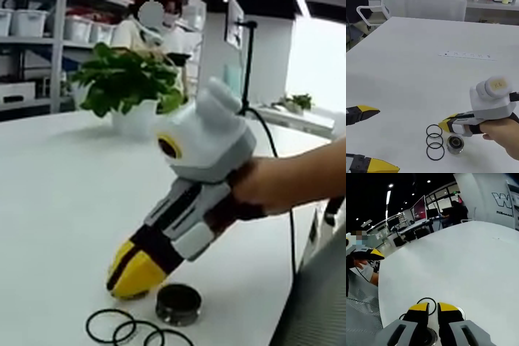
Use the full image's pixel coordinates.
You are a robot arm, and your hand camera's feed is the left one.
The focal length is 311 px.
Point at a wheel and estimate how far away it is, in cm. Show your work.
Position in the image: (178, 301)
Opposite edges: (157, 298), (198, 310)
Apparent size = sqrt((198 - 157)**2 + (310 - 298)**2) = 43 px
True size ~ 3.9 cm
Distance from the camera = focal length * true size / apparent size = 311 * 3.9 / 43 = 28.2 cm
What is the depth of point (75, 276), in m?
0.32
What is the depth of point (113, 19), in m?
3.20
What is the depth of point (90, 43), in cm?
260.2
